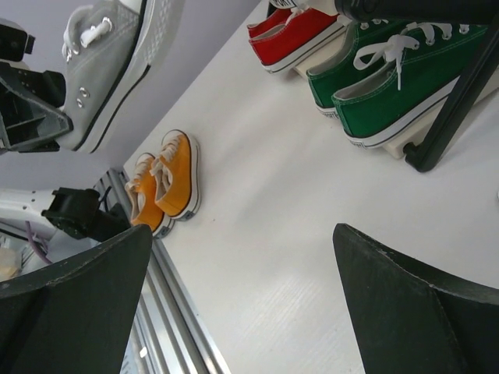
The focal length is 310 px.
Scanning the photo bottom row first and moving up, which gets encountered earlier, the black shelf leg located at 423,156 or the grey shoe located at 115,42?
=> The black shelf leg
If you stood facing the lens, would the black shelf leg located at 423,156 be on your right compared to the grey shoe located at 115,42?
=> No
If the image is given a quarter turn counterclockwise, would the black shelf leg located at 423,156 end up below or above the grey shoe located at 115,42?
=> Above
